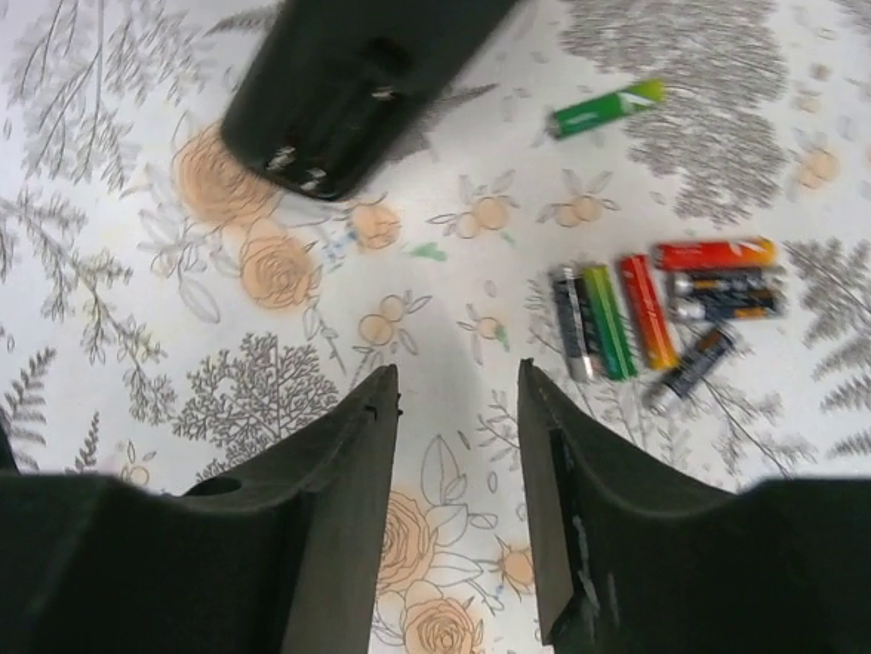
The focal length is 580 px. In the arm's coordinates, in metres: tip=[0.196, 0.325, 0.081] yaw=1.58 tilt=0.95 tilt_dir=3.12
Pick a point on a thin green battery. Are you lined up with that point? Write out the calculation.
Thin green battery: at (618, 364)
Going straight down, the gripper lands at: (451, 369)
Error right in the image ≈ 0.060 m
Error up in the image ≈ 0.001 m
Image right, in the arm's axes = (cos(yaw), sin(yaw)) = (cos(1.58), sin(1.58)) = (-0.009, 1.000)
Image up, in the arm's axes = (-sin(yaw), cos(yaw)) = (-1.000, -0.009)
Move = error right · image right + error up · image up = 0.060 · (-0.009, 1.000) + 0.001 · (-1.000, -0.009) = (-0.002, 0.060) m
New position = tip + move = (0.196, 0.325) + (-0.002, 0.060) = (0.194, 0.385) m
Distance to move = √((-0.002)² + 0.060²) = 0.060 m
Lined up (within 0.02 m)? 0.060 ≥ 0.02, so no
